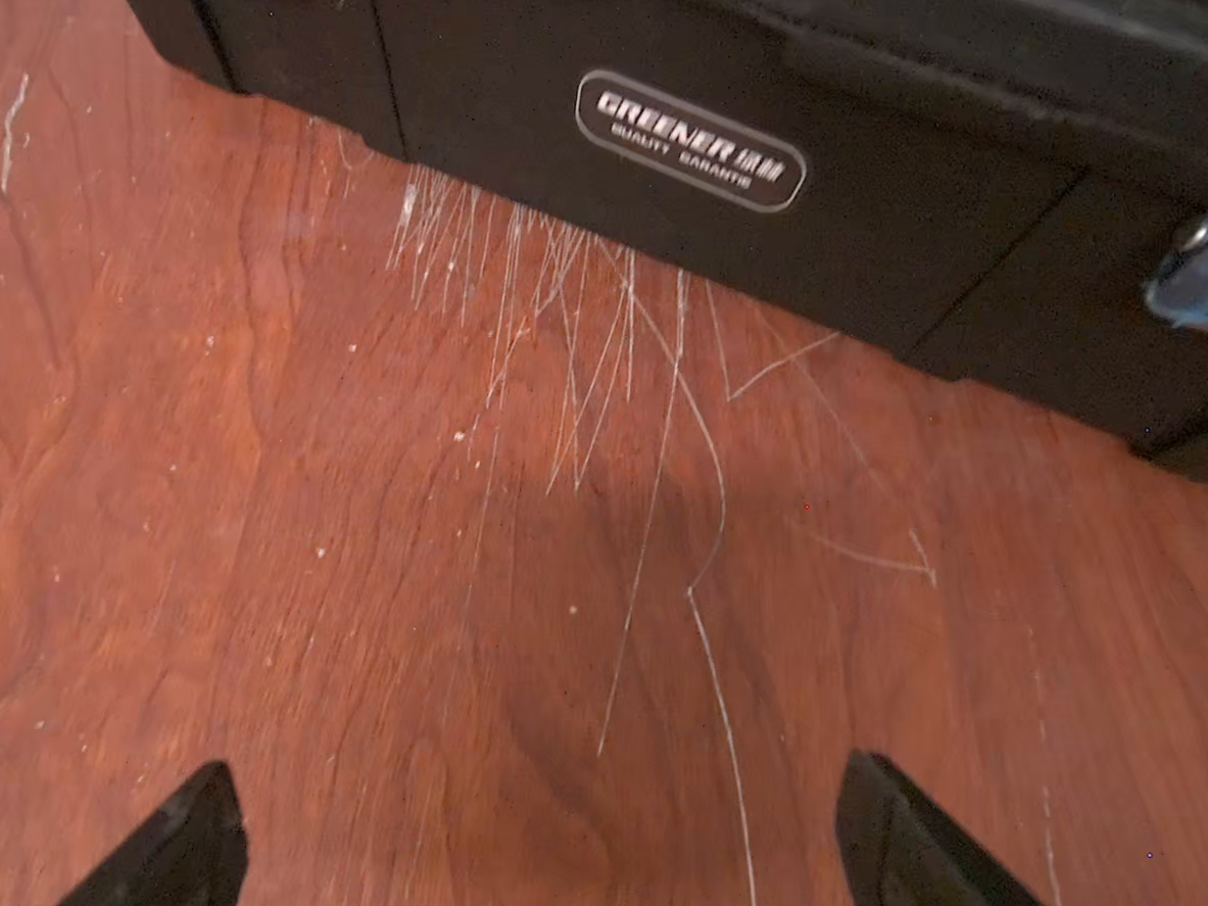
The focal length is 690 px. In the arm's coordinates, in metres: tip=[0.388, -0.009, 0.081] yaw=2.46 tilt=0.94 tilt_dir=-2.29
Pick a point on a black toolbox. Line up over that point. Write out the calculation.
Black toolbox: pixel (663, 18)
Going straight down, the gripper lands at: (533, 794)
Error right in the image ≈ 0.020 m
Error up in the image ≈ 0.132 m
Image right, in the arm's axes = (cos(yaw), sin(yaw)) = (cos(2.46), sin(2.46)) = (-0.777, 0.630)
Image up, in the arm's axes = (-sin(yaw), cos(yaw)) = (-0.630, -0.777)
Move = error right × image right + error up × image up = 0.020 × (-0.777, 0.630) + 0.132 × (-0.630, -0.777) = (-0.099, -0.090) m
New position = tip + move = (0.388, -0.009) + (-0.099, -0.090) = (0.289, -0.099) m
Length of the move = √((-0.099)² + (-0.090)²) = 0.134 m
Lined up before the move (within 0.02 m)? 0.134 ≥ 0.02, so no
